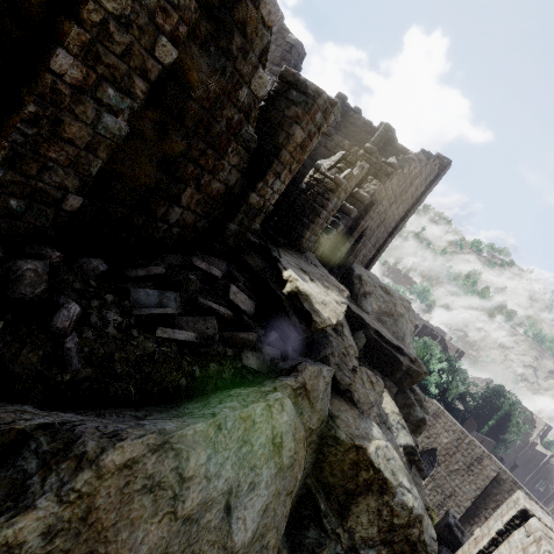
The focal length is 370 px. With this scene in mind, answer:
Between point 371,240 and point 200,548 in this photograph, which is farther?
point 371,240

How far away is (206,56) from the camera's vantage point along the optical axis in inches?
260

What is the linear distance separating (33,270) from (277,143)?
20.6 feet

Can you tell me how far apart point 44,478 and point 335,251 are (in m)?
16.4

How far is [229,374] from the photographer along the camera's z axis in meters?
7.42

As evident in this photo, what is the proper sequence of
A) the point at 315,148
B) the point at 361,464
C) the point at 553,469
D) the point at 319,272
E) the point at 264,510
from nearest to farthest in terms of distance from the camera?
1. the point at 264,510
2. the point at 361,464
3. the point at 319,272
4. the point at 315,148
5. the point at 553,469

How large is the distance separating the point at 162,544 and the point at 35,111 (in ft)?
17.7

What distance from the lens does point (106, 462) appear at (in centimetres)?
387

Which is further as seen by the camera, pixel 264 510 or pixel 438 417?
pixel 438 417

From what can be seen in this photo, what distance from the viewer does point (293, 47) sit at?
21444 millimetres

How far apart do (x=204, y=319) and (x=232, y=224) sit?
3.07 m

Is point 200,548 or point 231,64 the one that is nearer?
point 200,548

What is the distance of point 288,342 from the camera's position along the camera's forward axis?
9529 millimetres

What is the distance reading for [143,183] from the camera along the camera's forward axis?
7.28 meters

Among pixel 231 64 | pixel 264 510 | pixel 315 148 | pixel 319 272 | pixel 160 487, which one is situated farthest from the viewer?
pixel 315 148

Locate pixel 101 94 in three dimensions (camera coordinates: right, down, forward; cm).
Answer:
(-235, -248, 540)

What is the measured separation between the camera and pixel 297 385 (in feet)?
26.0

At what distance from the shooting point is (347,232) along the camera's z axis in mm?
18749

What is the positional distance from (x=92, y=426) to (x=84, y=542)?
1.07m

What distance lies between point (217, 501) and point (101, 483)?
1.89 m

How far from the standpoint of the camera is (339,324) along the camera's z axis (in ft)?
45.9

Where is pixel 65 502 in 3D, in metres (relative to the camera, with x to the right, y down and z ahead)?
(-1.90, 2.05, 3.53)

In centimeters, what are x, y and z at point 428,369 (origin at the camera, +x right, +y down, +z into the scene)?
(1697, 1027, 3966)
